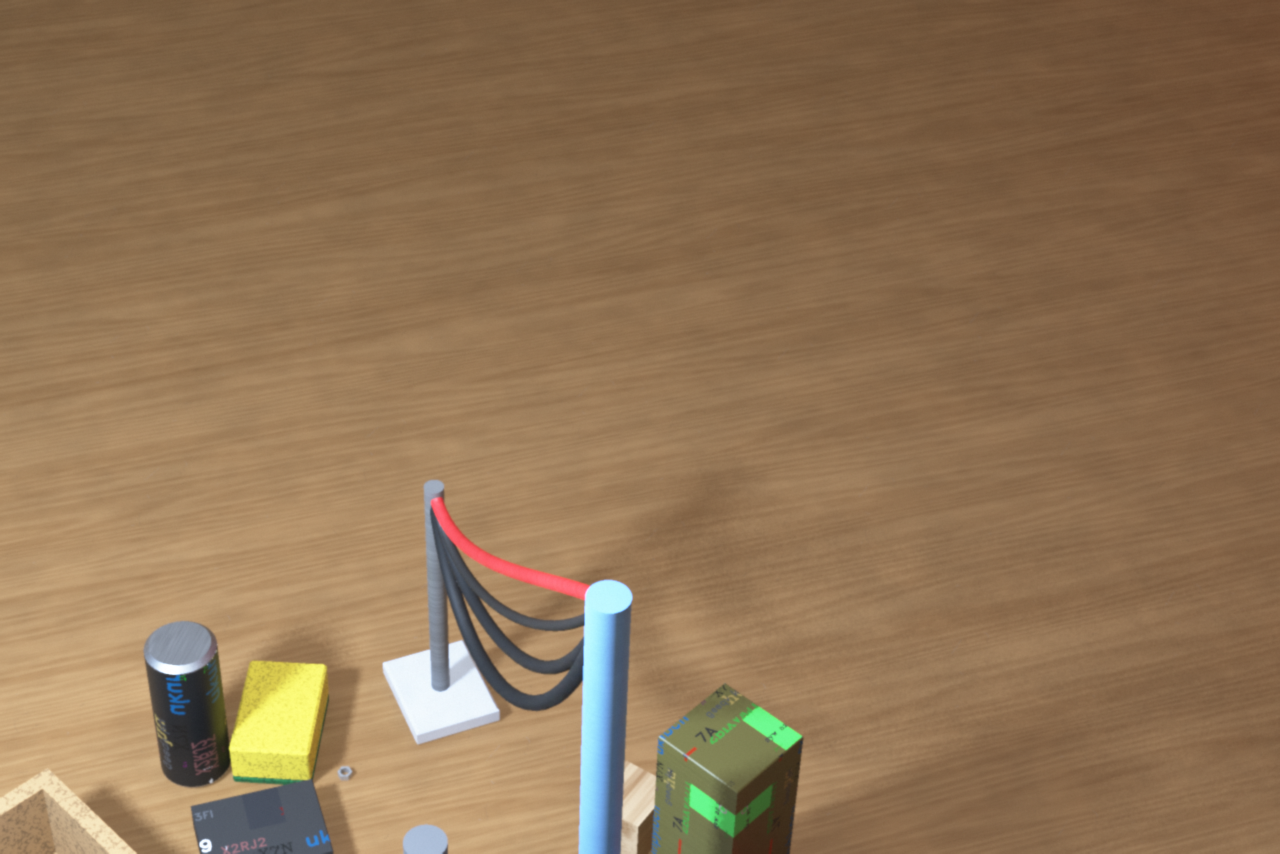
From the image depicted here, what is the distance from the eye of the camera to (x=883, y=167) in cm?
243.4

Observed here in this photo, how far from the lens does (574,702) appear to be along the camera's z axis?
1.86 m

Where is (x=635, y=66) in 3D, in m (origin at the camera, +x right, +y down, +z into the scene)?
(-0.005, -0.394, 2.564)

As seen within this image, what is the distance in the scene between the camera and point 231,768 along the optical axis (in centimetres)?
179.8

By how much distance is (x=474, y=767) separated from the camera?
180.7 centimetres

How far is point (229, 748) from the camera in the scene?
178.9 cm

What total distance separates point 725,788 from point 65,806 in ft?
1.57

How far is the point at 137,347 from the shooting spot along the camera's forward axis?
2174 mm

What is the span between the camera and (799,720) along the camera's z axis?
185.4cm

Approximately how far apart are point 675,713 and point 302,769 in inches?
11.67

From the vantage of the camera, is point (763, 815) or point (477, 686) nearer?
point (763, 815)

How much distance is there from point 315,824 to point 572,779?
0.20m

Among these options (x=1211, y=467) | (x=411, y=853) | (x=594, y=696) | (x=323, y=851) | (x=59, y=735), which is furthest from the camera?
(x=1211, y=467)

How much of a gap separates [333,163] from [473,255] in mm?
213

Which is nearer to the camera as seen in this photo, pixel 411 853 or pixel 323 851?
pixel 411 853

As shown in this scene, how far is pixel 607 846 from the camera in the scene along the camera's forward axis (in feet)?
4.94

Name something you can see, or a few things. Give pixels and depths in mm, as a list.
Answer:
- sponge (279, 723): 1783 mm

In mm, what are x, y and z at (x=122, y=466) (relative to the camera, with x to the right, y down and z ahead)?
(-452, 35, 2051)
